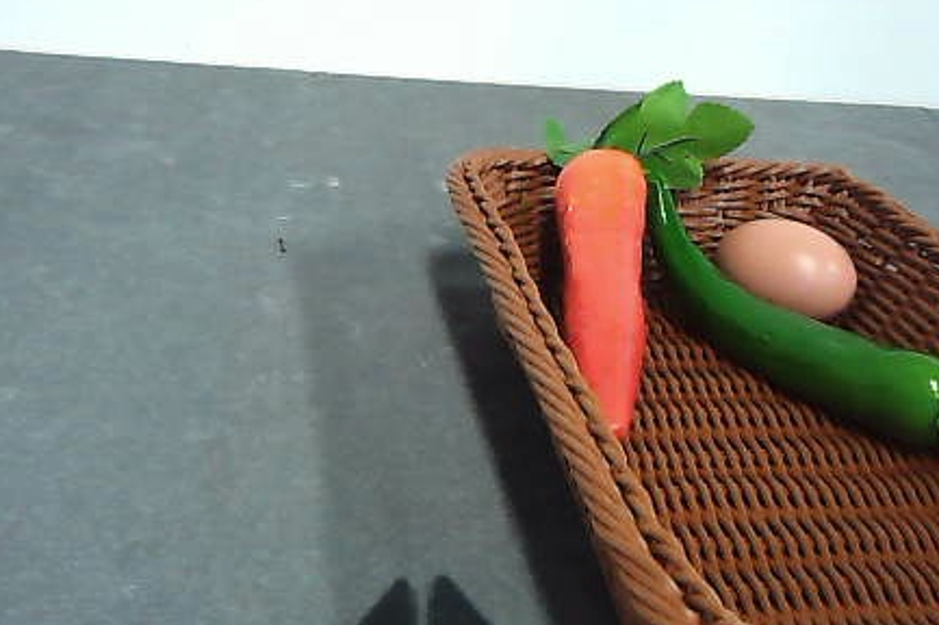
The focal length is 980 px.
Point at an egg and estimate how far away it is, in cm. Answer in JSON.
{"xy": [786, 265], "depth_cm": 41.7}
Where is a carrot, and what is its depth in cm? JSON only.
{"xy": [606, 281], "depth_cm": 35.7}
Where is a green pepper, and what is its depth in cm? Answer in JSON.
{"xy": [799, 350], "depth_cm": 37.4}
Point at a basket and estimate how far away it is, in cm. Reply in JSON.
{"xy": [842, 539], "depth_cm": 31.8}
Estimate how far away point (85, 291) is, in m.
0.427
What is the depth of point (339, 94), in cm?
69.4
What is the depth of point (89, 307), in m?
0.416
